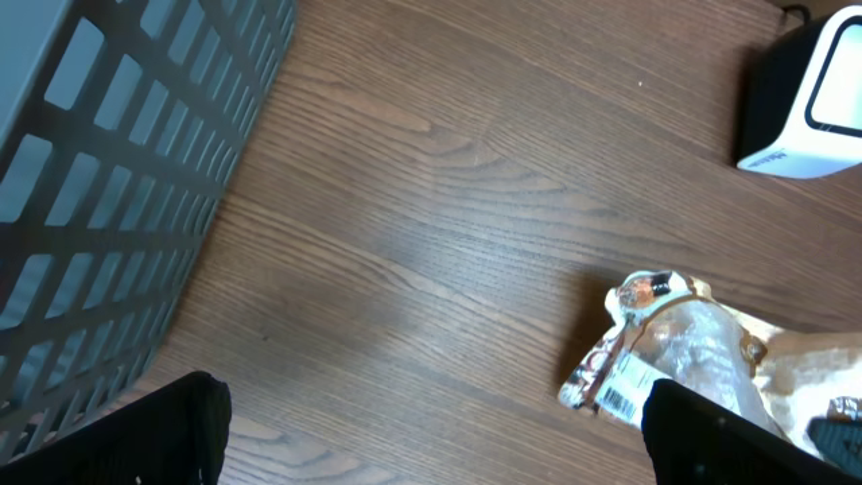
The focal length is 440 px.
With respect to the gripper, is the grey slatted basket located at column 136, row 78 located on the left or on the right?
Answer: Pretty sure it's left.
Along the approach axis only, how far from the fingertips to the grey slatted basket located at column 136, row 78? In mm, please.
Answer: 100 mm ahead.
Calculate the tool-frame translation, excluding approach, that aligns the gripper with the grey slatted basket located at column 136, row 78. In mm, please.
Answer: It's 110 mm to the left and 57 mm up in the gripper's frame.
